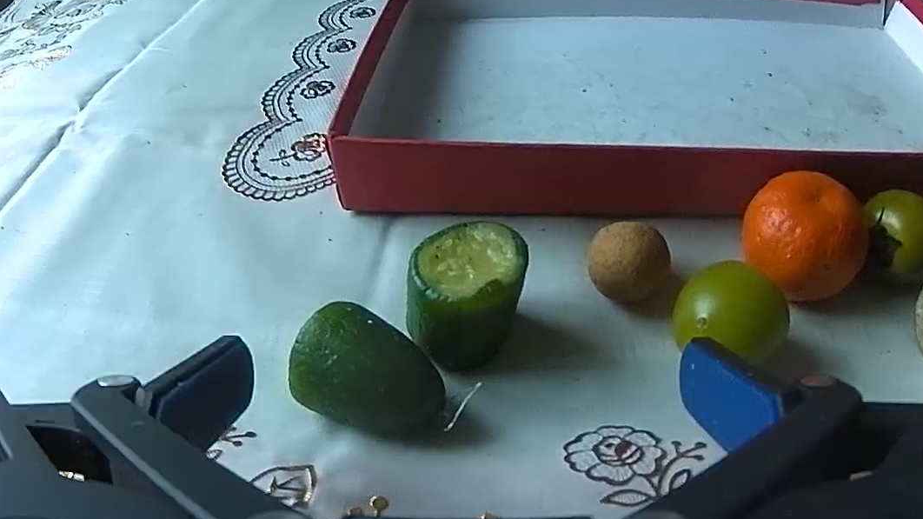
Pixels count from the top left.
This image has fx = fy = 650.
Q1. To centre the tangerine at (801, 227), which direction would be counterproductive to pan, right or left?
A: left
B: right
A1. A: left

Q2. If the image were mirrored left to right before planning, on which side, right or left, would the shallow red box at (604, 89) appear?
A: right
B: left
A2. B: left

Q3. If the photo were rotated 180 degrees, which side of the green fruit at (357, 372) would the tangerine at (801, 227) be on, left or right?
A: right
B: left
A3. B: left

Q4. Which way does the shallow red box at (604, 89) travel if it's shoved inward, toward the photo's middle, right or left?
A: left
B: right
A4. A: left

